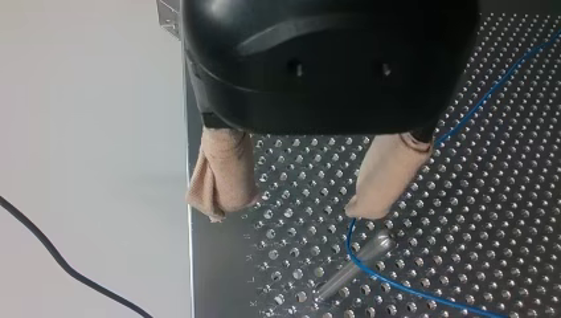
The distance from the camera to point (131,208) is 371mm.
Comparing point (353,285) and point (498,54), the more distant object is point (498,54).
Point (498,54) and point (131,208) sit about 512mm from each other.
The distance from the camera to point (121,15) is 484mm.
From point (363,155) to point (7,273) it is 349mm.
The range from the camera to point (363,155) is 441mm.
Straight-line distance, point (353,285) to point (506,260): 164mm.
